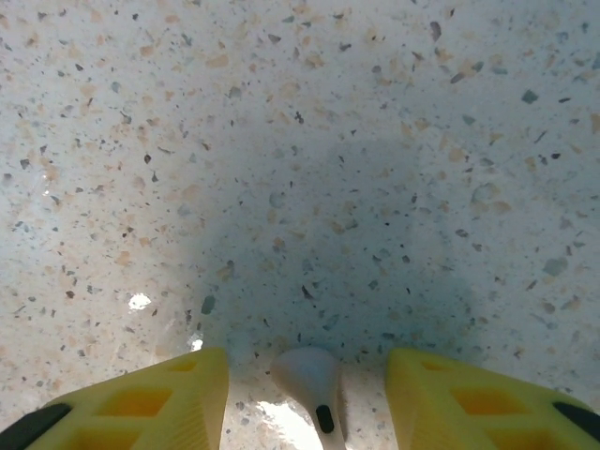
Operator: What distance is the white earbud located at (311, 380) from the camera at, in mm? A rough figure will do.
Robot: 85 millimeters
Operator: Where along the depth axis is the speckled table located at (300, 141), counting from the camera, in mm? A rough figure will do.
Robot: 89 millimeters
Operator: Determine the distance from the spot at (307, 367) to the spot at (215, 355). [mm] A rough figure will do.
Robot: 22 millimeters
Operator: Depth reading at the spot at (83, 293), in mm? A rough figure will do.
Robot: 103 millimeters
